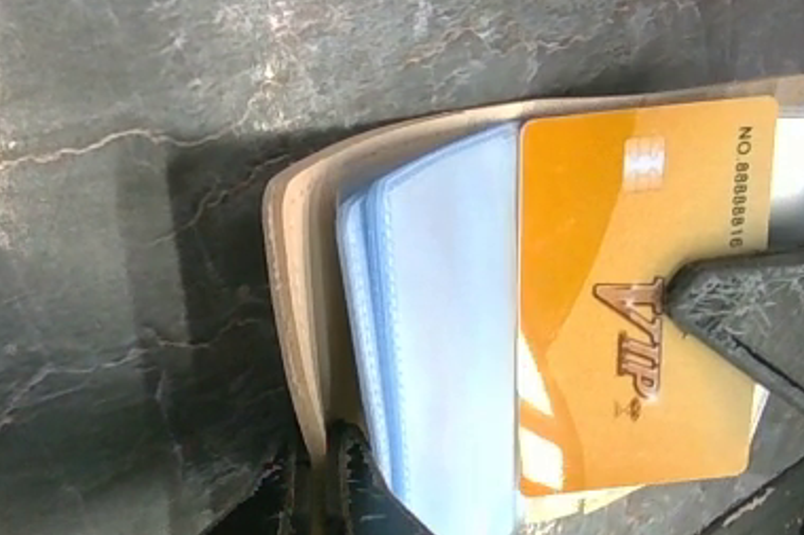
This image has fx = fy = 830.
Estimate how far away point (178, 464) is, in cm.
13.7
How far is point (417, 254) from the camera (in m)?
0.131
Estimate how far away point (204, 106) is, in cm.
11.8
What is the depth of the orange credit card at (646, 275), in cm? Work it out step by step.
Real size ≈ 8.1 cm
Edge pixels: (644, 482), (648, 108)
Size in the image = √((648 - 644)² + (482 - 108)²) = 374 px
Depth = focal length · real size / size in the image = 830 · 8.1 / 374 = 18.0 cm
